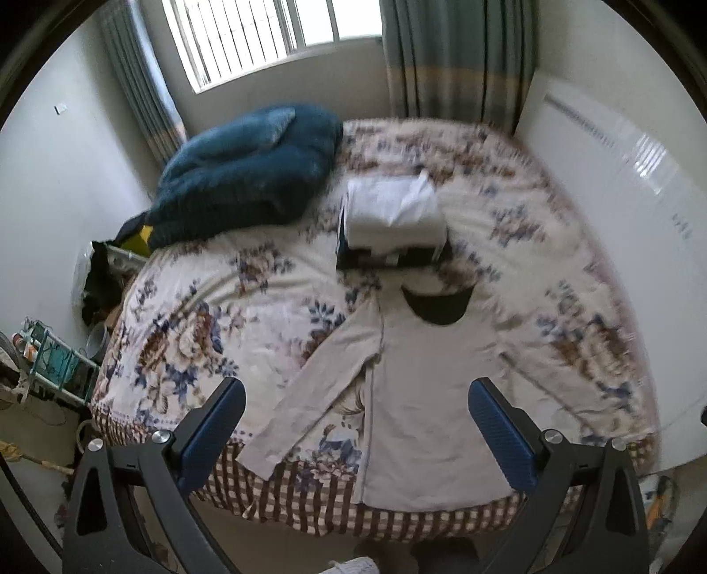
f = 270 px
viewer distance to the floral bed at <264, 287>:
0.74 meters
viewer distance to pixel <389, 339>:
0.63 meters
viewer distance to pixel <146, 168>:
1.54 meters
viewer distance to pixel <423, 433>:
0.50 meters
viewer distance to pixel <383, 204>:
0.66 meters
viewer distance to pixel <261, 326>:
0.68 meters
